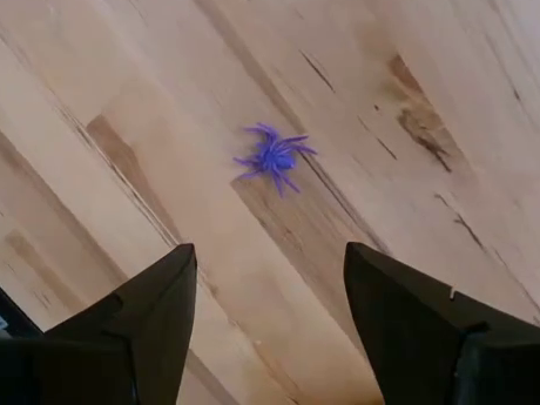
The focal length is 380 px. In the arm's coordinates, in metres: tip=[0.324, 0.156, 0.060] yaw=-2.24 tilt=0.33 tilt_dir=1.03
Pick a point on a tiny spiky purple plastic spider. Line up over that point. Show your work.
Tiny spiky purple plastic spider: at (270, 162)
Going straight down, the gripper lands at: (311, 180)
Gap right in the image ≈ -0.018 m
Gap up in the image ≈ 0.007 m
Image right, in the arm's axes = (cos(yaw), sin(yaw)) = (cos(-2.24), sin(-2.24)) = (-0.620, -0.784)
Image up, in the arm's axes = (-sin(yaw), cos(yaw)) = (0.784, -0.620)
Move = gap right * image right + gap up * image up = -0.018 * (-0.620, -0.784) + 0.007 * (0.784, -0.620) = (0.017, 0.010) m
New position = tip + move = (0.324, 0.156) + (0.017, 0.010) = (0.341, 0.166) m
Length of the move = sqrt(0.017^2 + 0.010^2) = 0.01972 m
Lined up before the move (within 0.02 m)? 0.01972 < 0.02, so yes
